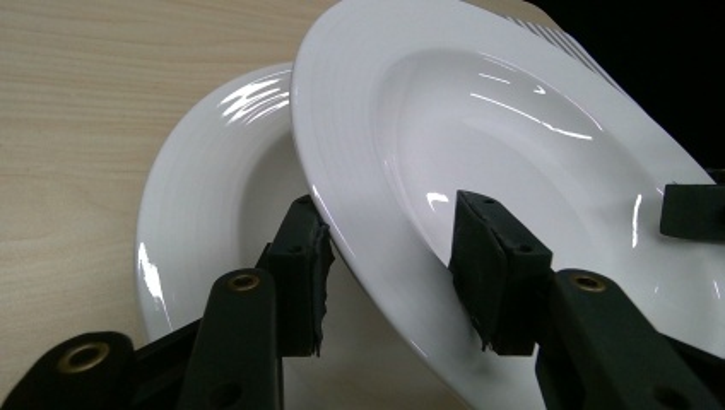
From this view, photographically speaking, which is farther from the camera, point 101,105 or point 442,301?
point 101,105

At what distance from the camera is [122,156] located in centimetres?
16.8

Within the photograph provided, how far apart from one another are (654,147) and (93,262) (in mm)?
267

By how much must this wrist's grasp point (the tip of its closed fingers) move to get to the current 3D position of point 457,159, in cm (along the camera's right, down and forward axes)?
(3.5, -2.9, 6.1)

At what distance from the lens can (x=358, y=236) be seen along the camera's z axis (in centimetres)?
8.9

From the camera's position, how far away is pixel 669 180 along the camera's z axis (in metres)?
0.187

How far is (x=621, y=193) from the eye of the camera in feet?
0.624

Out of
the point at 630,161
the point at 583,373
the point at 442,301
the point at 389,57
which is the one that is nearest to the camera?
the point at 583,373

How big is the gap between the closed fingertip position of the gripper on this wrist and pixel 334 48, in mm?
65

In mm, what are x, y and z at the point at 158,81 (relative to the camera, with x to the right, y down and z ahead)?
(-112, -68, 201)

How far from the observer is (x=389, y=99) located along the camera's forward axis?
0.152 meters

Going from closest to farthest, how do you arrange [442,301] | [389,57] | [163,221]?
1. [442,301]
2. [163,221]
3. [389,57]

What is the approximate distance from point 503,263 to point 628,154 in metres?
0.167

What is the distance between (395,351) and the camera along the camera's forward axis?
150 millimetres

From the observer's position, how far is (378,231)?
9.2 cm

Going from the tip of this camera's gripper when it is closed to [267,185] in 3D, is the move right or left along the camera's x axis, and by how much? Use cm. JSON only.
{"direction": "left", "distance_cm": 4.9}

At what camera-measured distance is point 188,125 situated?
0.449ft

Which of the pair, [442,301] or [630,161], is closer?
[442,301]

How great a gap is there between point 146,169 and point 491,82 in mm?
173

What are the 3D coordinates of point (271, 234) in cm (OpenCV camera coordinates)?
(-3.7, 1.2, 15.1)

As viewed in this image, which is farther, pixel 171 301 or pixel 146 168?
pixel 146 168

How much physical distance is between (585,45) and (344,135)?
677mm

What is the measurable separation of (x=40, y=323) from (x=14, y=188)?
2.25 inches

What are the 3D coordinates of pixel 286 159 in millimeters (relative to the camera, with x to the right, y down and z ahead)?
(-34, -20, 165)

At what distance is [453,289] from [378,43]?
10.4cm

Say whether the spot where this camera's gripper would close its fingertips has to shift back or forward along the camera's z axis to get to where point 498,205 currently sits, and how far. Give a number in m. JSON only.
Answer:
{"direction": "back", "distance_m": 0.024}

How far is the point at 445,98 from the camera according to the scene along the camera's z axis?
0.596 feet
